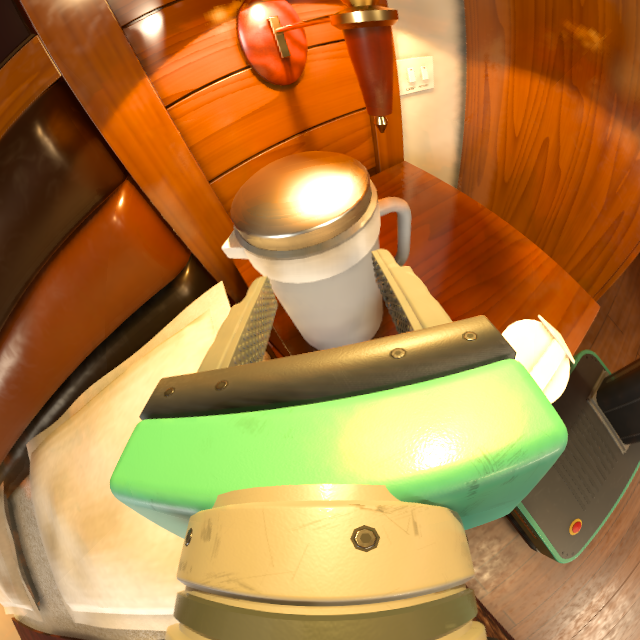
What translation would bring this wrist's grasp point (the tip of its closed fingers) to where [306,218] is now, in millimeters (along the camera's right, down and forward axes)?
(-10, -38, -15)

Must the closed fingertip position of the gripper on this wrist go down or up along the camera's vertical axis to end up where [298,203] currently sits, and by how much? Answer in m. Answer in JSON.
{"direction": "up", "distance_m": 0.051}

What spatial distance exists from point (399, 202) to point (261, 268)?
0.153 meters

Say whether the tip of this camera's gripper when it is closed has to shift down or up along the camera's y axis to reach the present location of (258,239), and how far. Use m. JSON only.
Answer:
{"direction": "up", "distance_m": 0.028}

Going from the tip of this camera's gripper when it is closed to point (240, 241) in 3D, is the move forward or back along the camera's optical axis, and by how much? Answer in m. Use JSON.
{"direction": "forward", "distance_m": 0.021}

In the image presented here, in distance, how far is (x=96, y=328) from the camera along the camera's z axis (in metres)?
0.350

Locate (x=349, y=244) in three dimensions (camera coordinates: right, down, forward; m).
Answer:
(0.021, -0.053, 0.187)

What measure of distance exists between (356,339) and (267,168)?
0.211m

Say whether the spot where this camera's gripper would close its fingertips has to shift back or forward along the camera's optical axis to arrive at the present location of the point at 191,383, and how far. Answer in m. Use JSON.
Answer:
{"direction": "back", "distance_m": 0.105}

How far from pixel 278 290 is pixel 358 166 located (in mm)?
127

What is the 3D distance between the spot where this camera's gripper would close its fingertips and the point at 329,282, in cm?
3.3

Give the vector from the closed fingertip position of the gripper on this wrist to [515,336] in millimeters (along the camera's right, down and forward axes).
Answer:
(173, 43, 17)

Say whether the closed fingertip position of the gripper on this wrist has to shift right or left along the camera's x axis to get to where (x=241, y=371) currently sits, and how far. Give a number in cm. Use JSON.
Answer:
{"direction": "left", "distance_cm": 2.5}

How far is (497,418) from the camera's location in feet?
0.141

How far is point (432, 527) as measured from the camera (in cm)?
3.2

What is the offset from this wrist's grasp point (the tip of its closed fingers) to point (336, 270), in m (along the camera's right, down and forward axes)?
(0.011, -0.009, 0.019)

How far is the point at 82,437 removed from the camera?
0.286 meters

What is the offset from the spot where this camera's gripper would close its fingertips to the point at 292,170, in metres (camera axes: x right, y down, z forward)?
(-0.024, -0.093, 0.014)

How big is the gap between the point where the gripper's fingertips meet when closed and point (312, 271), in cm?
1.7

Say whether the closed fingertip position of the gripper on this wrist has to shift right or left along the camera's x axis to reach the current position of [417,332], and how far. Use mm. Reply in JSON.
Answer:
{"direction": "right", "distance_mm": 26}
